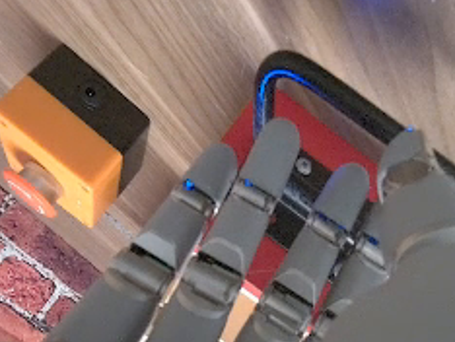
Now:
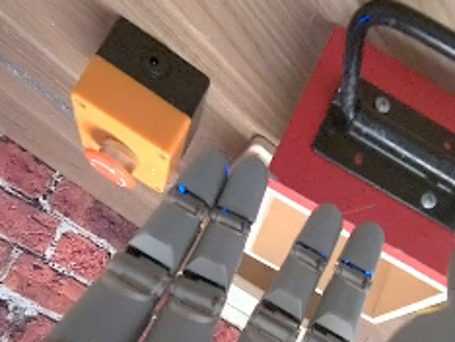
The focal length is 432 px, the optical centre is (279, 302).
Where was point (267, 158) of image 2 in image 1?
hidden
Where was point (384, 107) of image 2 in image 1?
[305, 169]
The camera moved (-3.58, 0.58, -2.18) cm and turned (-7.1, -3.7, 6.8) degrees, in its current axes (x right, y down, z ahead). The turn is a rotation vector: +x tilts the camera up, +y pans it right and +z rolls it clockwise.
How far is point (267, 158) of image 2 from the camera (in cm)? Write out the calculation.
In image 1: hidden, so can't triangulate
Depth by eye: about 34.3 cm
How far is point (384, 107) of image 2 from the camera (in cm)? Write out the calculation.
In image 1: (305, 169)
Lens distortion: small, but non-square pixels can throw off triangulation
Depth by eye: about 21.4 cm
